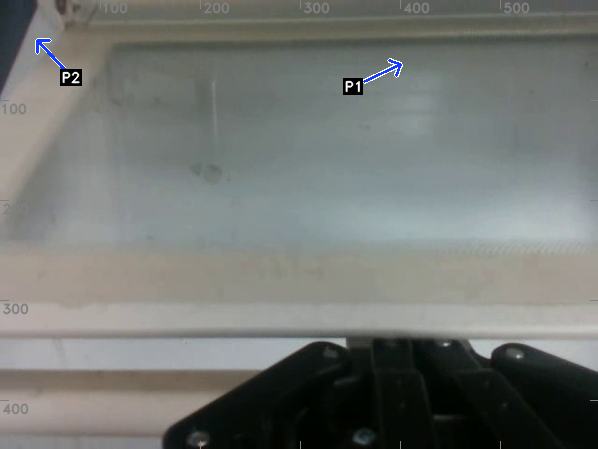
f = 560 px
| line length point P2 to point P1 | 24.6 centimeters |
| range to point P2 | 39.0 centimeters |
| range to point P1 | 35.8 centimeters |
